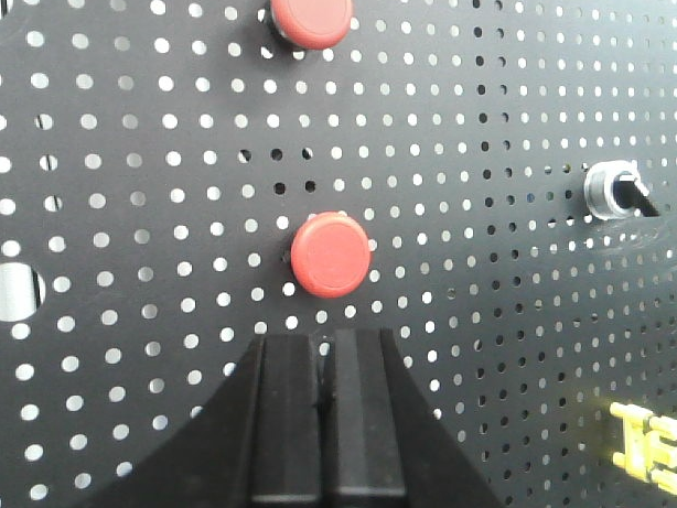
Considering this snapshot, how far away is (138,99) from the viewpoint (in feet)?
0.700

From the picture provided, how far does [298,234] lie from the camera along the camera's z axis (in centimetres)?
22.6

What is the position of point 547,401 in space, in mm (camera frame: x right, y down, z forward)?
(122, 86, 329)

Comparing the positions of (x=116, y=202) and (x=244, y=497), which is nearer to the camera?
(x=244, y=497)

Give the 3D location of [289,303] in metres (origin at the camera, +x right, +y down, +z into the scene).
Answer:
(-0.022, 0.023, 0.248)

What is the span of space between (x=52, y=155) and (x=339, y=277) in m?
0.121

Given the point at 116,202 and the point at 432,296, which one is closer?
the point at 116,202

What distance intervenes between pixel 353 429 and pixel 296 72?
0.195 metres

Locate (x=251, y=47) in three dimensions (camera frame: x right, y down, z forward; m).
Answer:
(-0.038, -0.091, 0.234)

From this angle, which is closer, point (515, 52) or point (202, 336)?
point (202, 336)

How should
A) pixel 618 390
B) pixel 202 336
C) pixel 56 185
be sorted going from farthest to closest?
pixel 618 390 → pixel 202 336 → pixel 56 185

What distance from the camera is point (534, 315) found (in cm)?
32.4

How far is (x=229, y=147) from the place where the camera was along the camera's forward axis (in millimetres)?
231

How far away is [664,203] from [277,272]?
0.283 meters

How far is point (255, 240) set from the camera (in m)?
0.238

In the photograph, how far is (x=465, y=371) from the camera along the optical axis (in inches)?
11.86

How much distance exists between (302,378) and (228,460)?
28mm

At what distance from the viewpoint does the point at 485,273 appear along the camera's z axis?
0.303m

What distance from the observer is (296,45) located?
0.239 meters

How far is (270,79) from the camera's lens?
0.239 meters

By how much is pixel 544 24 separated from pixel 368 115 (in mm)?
132

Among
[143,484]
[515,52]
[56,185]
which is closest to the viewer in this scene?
[143,484]

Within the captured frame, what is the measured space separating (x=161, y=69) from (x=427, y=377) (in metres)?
0.198
